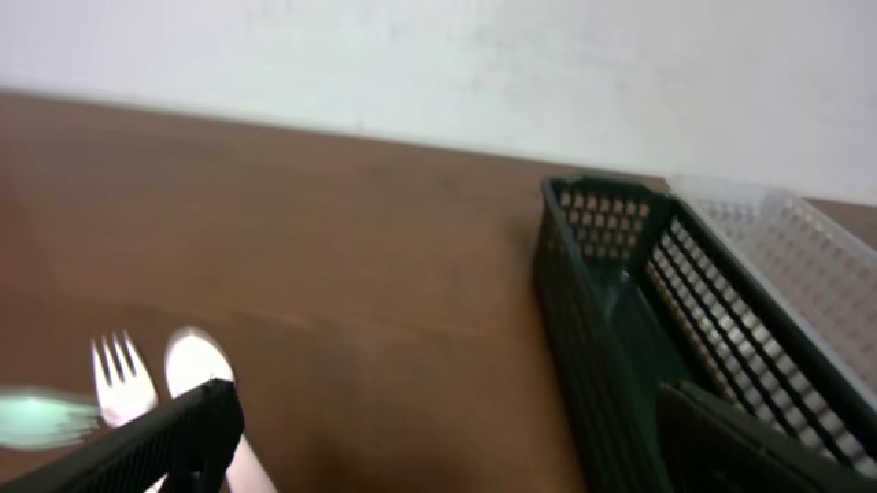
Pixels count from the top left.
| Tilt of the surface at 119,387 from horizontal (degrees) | 0 deg |
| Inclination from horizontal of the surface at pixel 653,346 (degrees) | 1 deg |
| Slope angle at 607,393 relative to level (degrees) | 79 deg |
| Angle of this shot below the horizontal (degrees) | 35 deg |
